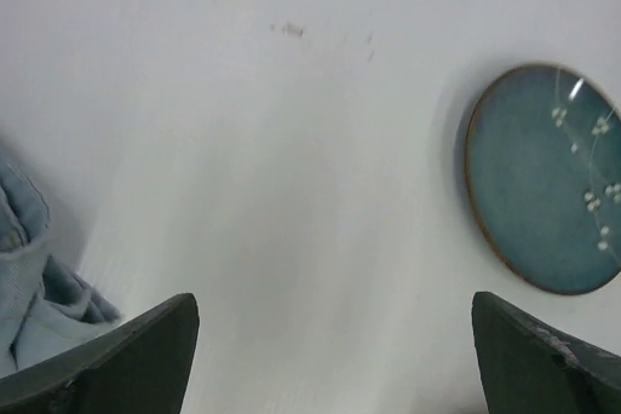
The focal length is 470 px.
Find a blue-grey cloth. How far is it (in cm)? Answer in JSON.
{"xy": [19, 309], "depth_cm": 23.1}
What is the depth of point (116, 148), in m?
0.311
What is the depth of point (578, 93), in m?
0.450
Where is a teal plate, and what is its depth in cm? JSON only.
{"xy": [552, 165], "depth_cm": 44.3}
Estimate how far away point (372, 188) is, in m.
0.378
